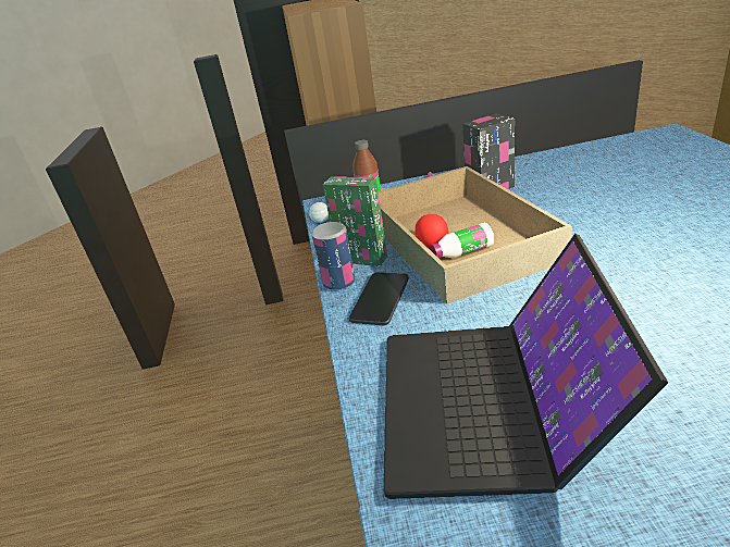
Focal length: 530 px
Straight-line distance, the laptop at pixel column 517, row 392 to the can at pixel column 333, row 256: forty-two centimetres.
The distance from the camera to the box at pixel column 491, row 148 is one hundred twenty-four centimetres.
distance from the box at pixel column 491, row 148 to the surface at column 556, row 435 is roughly seventy-seven centimetres
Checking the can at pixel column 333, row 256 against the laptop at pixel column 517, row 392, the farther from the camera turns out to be the can.
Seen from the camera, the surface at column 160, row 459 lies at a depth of one hundred ninety-one centimetres.
